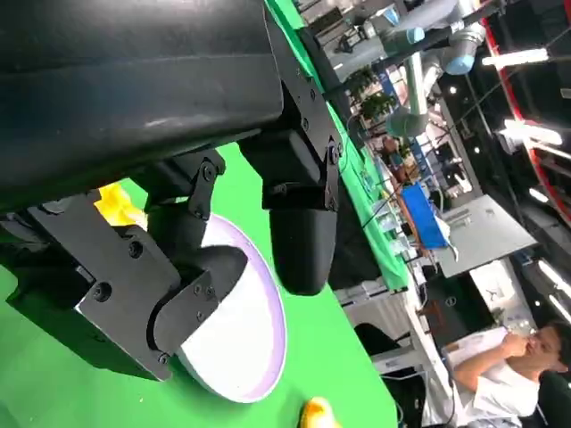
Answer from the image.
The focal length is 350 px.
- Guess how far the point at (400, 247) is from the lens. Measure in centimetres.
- 120.2 centimetres.
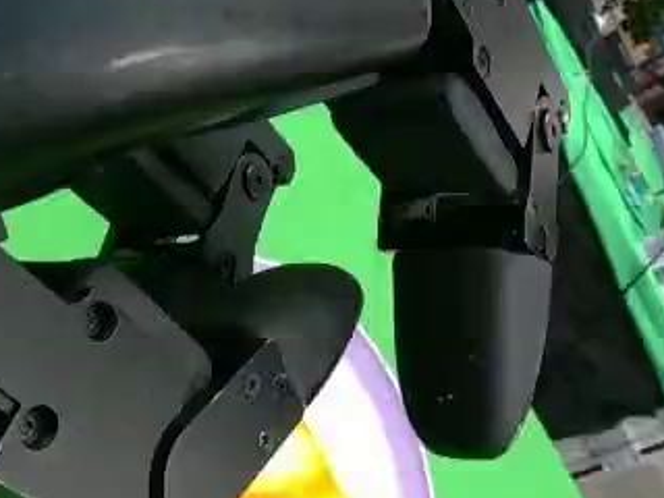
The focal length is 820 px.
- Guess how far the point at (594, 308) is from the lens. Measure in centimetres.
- 112.9 centimetres.
